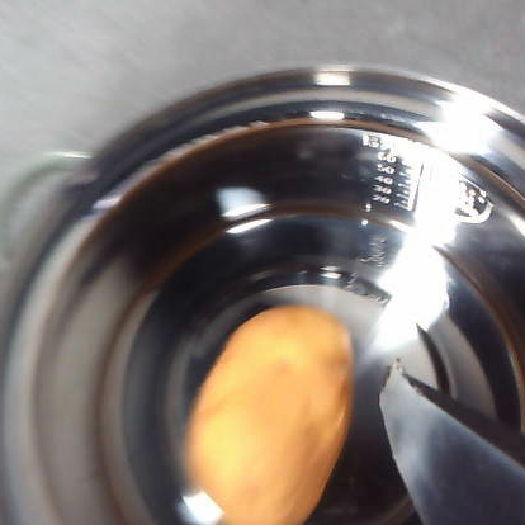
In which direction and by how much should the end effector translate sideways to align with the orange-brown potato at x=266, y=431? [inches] Right 1.2 in.
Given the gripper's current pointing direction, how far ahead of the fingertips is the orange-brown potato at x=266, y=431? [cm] 6.1 cm.
